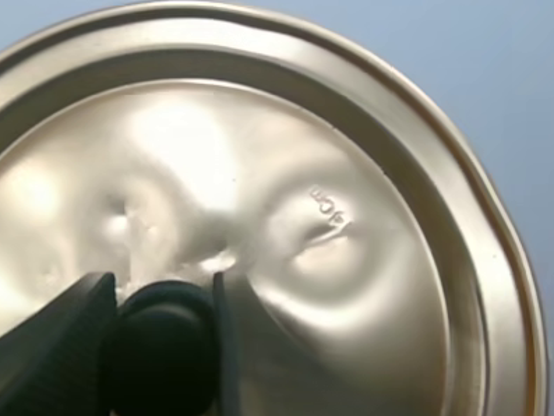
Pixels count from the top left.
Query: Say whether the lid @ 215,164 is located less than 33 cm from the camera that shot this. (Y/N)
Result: Y
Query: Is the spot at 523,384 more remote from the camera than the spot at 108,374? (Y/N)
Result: Y
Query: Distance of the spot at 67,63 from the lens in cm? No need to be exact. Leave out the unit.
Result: 13
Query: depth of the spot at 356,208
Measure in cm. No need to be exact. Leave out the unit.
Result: 14
